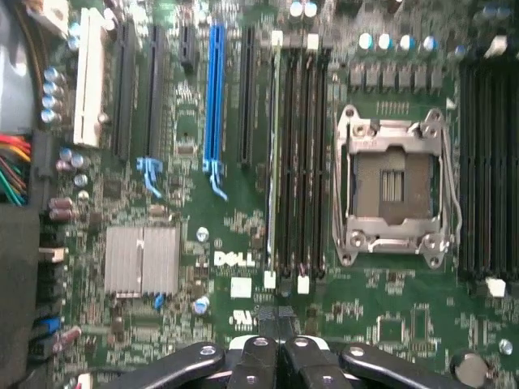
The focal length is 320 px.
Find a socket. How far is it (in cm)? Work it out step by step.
Location: (396, 185)
Endpoints: (391, 253), (396, 119)
Apparent size = √((396 − 391)² + (253 − 119)²) = 134 px
True size ≈ 8.6 cm
Distance = focal length × true size / apparent size = 320 × 8.6 / 134 = 20.5 cm
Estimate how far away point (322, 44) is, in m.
0.19
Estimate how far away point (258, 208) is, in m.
0.21
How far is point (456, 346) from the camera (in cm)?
20.2
